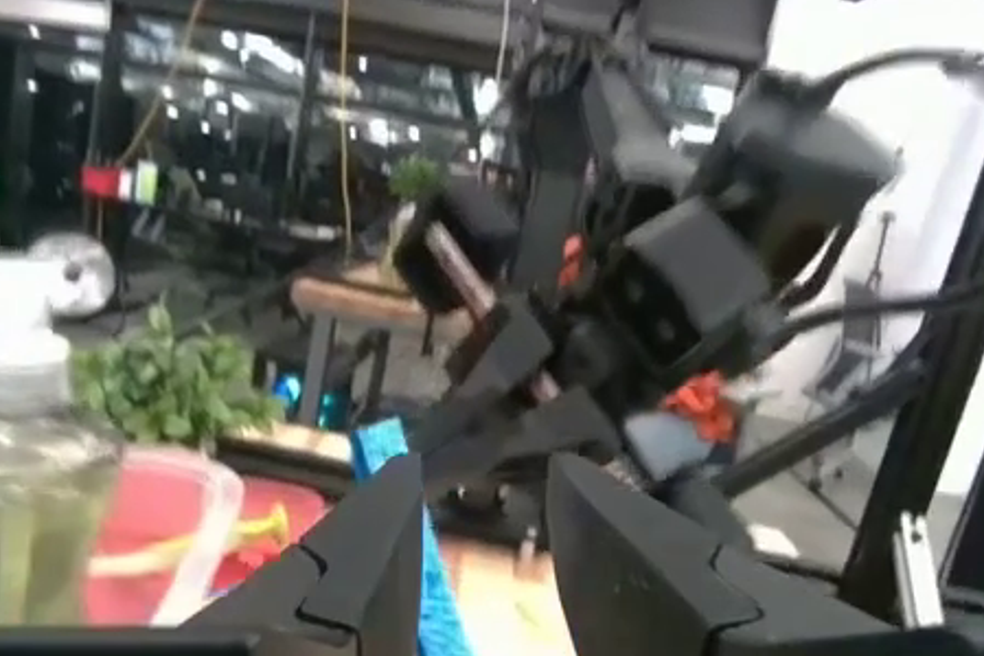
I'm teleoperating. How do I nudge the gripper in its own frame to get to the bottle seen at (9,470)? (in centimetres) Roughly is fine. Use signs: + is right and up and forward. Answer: (-13, -4, 8)
